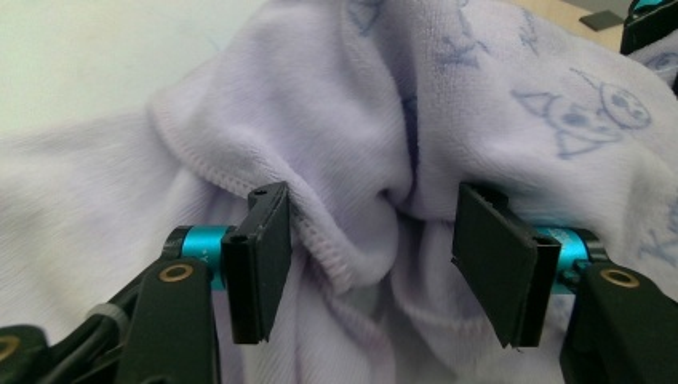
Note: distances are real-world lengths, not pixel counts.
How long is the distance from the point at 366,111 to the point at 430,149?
0.03 metres

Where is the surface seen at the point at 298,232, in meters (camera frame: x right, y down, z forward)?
(-0.014, 0.014, 0.118)

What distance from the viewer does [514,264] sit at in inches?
3.02

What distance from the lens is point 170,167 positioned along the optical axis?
163 millimetres

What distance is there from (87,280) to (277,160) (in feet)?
0.29

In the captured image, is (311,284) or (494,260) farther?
(311,284)

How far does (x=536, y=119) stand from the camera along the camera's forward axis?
4.20 inches

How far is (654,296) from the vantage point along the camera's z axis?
0.06 m

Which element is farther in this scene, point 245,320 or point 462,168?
point 462,168

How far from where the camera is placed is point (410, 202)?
13.7cm

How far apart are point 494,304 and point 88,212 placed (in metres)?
0.16

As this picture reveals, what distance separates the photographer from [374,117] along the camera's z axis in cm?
12.4

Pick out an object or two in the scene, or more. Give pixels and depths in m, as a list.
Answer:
- towel (336, 104): 0.129 m

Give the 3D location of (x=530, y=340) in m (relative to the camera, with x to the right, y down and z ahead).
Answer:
(0.042, 0.033, 0.076)

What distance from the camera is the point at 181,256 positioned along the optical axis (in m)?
0.08

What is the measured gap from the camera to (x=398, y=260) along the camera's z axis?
145 millimetres

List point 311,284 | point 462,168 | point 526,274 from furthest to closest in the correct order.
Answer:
1. point 311,284
2. point 462,168
3. point 526,274

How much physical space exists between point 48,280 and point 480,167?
158 mm
